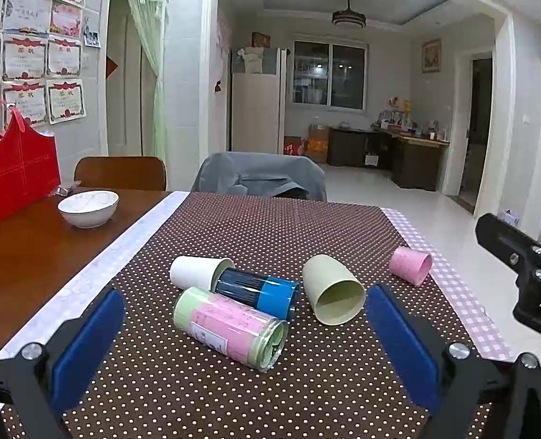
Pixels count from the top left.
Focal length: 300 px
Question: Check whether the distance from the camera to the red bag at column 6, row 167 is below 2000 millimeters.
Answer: yep

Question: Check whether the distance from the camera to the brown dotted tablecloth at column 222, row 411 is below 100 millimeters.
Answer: nope

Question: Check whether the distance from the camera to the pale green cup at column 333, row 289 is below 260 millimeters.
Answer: nope

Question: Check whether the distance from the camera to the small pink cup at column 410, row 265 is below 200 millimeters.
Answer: nope

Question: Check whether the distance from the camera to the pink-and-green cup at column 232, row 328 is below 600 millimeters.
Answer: yep

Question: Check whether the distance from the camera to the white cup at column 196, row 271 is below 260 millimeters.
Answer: nope

